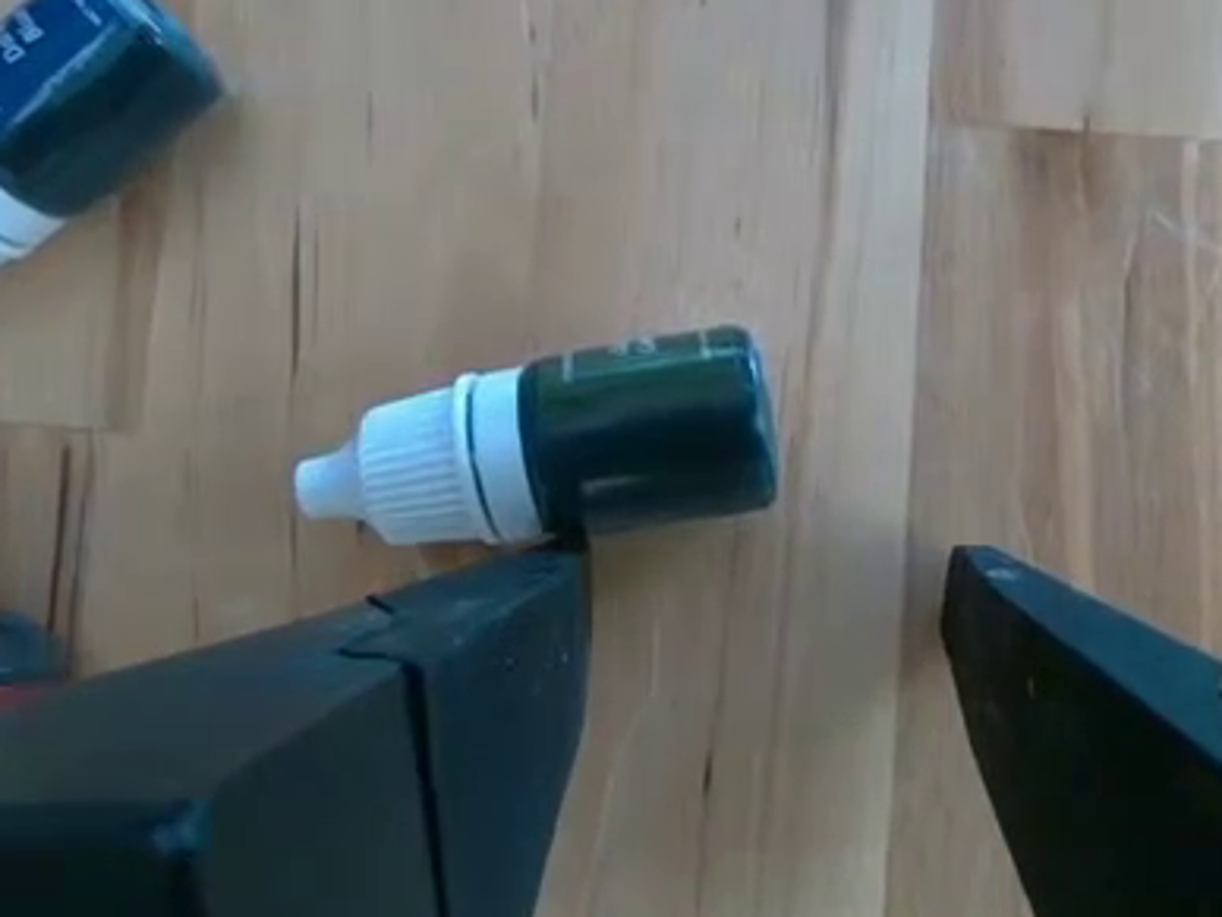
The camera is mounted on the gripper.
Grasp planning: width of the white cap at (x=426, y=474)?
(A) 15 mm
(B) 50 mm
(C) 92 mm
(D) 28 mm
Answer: A
